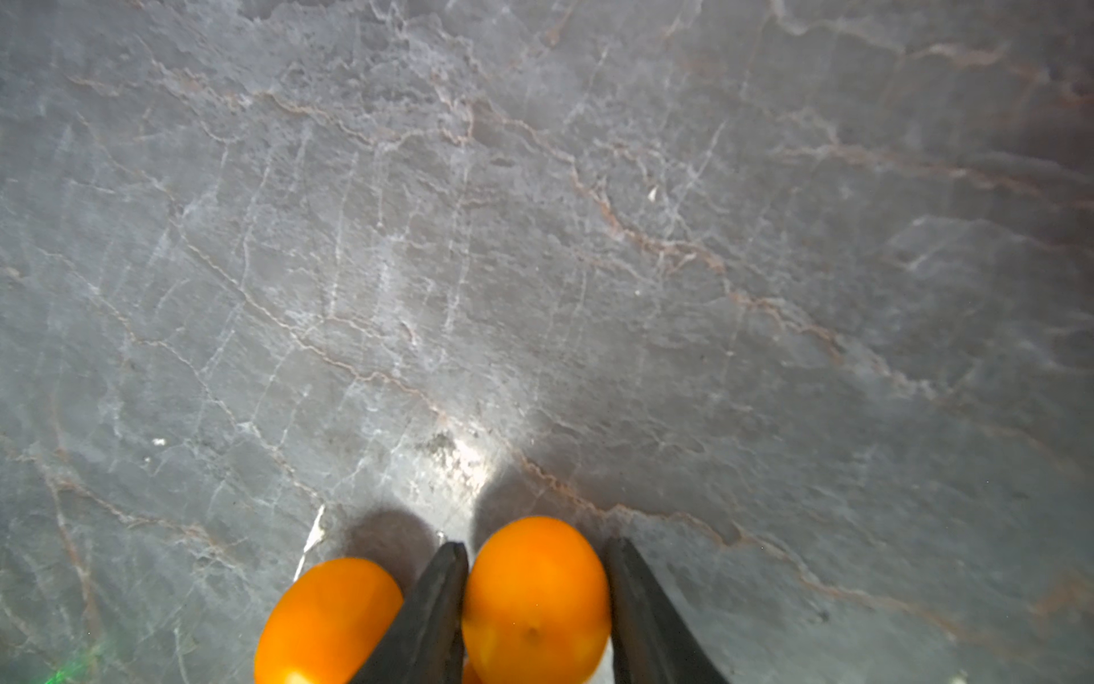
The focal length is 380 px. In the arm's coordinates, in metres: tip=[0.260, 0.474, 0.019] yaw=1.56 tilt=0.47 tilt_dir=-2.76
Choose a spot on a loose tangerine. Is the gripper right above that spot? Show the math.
Loose tangerine: at (536, 605)
Spot straight below the gripper: (538, 559)
Gap right in the picture ≈ 0.004 m
Gap up in the picture ≈ 0.004 m
Picture right, in the arm's axes = (cos(yaw), sin(yaw)) = (cos(1.56), sin(1.56)) = (0.011, 1.000)
Picture up, in the arm's axes = (-sin(yaw), cos(yaw)) = (-1.000, 0.011)
Move = gap right × picture right + gap up × picture up = 0.004 × (0.011, 1.000) + 0.004 × (-1.000, 0.011) = (-0.004, 0.004) m
Goal = tip + move = (0.260, 0.474) + (-0.004, 0.004) = (0.256, 0.478) m
Distance to move = √((-0.004)² + 0.004²) = 0.006 m
Lined up (within 0.02 m)? 0.006 < 0.02, so yes
